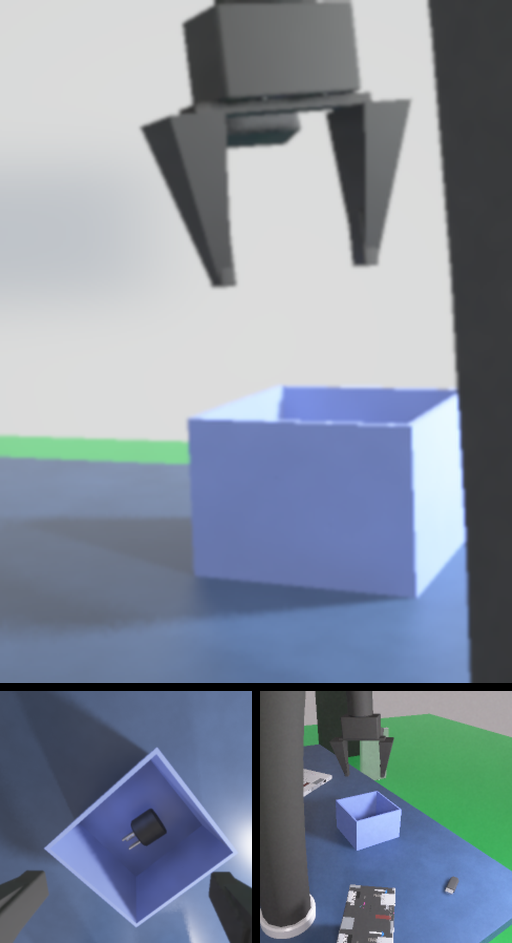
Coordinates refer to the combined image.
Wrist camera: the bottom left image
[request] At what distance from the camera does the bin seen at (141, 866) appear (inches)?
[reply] Looks like 9.4 inches.
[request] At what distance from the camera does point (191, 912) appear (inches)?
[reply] Looks like 10.3 inches.
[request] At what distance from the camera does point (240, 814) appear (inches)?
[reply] Looks like 8.5 inches.
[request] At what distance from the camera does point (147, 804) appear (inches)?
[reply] Looks like 8.5 inches.
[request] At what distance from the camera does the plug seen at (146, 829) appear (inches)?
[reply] Looks like 7.3 inches.
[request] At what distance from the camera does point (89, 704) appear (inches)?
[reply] Looks like 7.6 inches.
